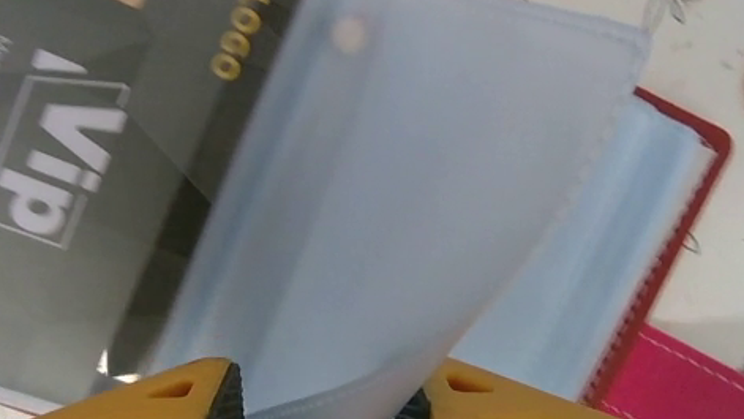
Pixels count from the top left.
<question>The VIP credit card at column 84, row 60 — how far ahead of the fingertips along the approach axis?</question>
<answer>28 mm along the approach axis.</answer>
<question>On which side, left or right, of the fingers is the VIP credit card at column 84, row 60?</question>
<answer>Easy: left.</answer>
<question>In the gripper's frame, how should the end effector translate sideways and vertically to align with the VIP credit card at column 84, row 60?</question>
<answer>The gripper should go 38 mm left and 42 mm up.</answer>
